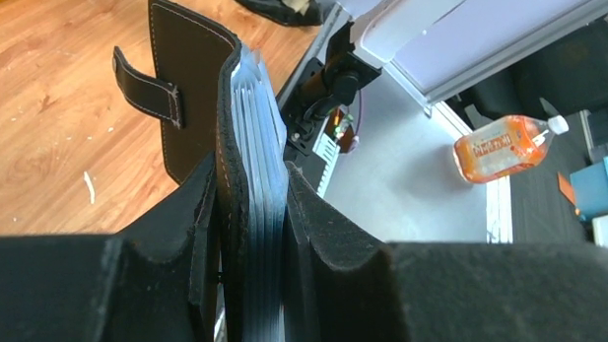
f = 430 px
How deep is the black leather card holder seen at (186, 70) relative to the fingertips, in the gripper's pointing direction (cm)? roughly 5.4 centimetres
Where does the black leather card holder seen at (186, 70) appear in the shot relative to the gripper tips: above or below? above
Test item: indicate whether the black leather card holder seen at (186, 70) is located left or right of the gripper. left
